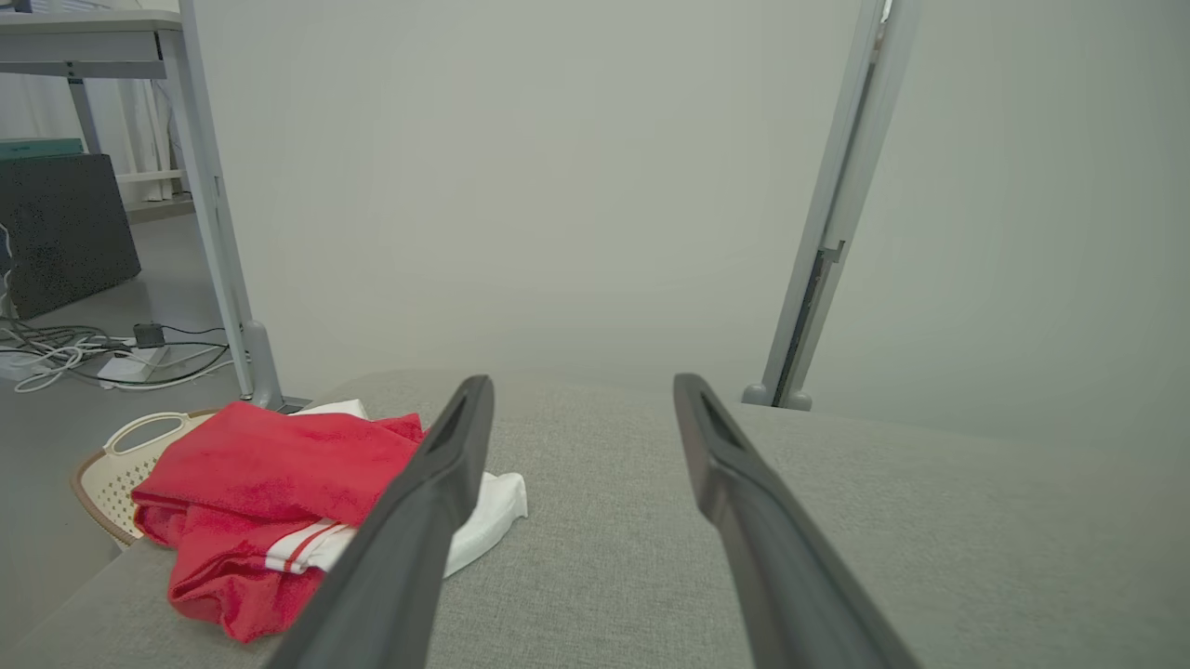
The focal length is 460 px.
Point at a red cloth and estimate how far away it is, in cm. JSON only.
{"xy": [266, 472], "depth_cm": 26.4}
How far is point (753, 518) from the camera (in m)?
0.07
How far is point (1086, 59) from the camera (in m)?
0.55
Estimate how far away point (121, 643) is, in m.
0.22
